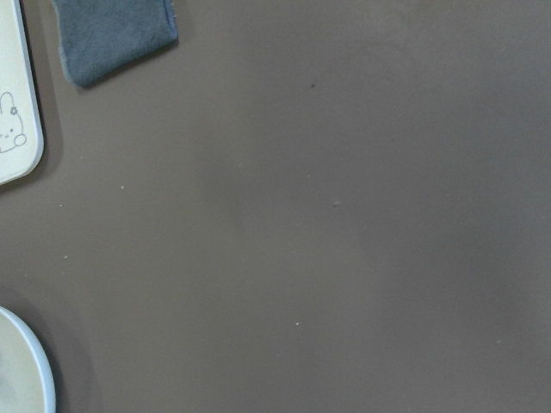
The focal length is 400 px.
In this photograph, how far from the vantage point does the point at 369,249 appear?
11.69 inches

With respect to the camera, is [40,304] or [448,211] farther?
[40,304]

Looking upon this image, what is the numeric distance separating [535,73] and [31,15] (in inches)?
18.69

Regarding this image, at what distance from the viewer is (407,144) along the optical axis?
0.288 m

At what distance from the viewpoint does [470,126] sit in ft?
0.899

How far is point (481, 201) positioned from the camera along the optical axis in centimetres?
27.1

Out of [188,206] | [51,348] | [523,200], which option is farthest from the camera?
[51,348]

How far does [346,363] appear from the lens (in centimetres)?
30.3

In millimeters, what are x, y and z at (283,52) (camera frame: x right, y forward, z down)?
(6, 321, -123)

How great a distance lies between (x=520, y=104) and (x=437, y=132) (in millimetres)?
53

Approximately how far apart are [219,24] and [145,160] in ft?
0.450

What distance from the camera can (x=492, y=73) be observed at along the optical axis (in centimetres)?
27.0

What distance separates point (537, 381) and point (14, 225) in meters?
0.493

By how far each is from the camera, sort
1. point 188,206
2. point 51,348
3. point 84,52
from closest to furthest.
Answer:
point 188,206 < point 84,52 < point 51,348

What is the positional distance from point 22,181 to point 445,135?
1.366 feet

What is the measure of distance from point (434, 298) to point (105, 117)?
1.089 feet

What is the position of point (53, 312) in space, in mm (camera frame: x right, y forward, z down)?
(-229, 408, 111)

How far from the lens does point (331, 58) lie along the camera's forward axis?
308 millimetres

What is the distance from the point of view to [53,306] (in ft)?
1.338

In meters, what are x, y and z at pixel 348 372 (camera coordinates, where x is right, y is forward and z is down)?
(0.054, 0.302, 0.127)

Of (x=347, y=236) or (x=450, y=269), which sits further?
(x=347, y=236)

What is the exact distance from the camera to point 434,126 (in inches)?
11.11

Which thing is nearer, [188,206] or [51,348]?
[188,206]
